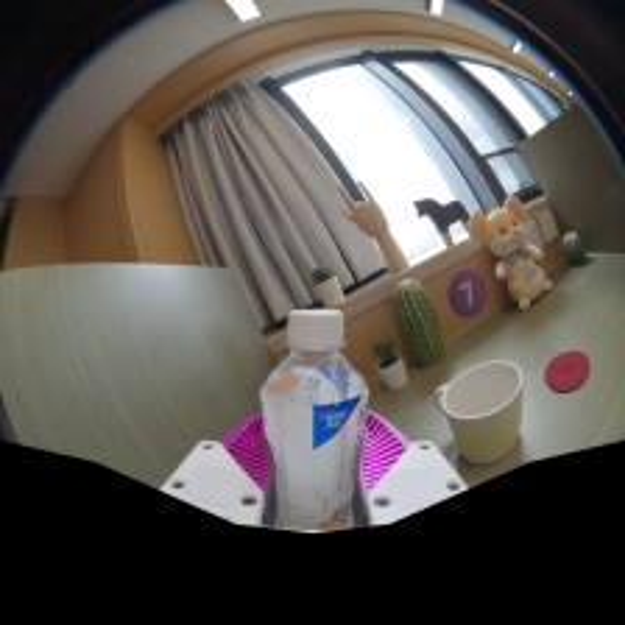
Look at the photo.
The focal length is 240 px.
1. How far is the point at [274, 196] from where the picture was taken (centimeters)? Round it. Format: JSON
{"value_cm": 82}
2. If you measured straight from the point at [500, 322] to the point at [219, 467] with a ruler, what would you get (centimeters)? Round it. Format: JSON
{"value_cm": 59}
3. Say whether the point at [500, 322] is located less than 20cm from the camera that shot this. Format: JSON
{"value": false}
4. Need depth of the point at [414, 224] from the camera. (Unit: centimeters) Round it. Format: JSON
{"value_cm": 107}
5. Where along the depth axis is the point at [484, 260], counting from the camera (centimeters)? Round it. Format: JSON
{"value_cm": 49}
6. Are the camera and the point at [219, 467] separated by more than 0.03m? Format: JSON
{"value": true}
